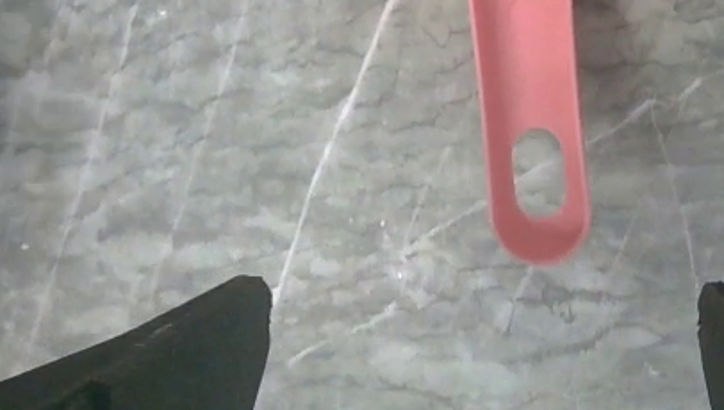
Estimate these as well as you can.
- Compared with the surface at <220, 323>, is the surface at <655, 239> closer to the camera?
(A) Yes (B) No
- B
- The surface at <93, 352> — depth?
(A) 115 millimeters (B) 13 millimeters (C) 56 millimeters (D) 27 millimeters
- A
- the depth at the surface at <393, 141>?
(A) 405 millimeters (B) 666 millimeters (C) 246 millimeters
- C
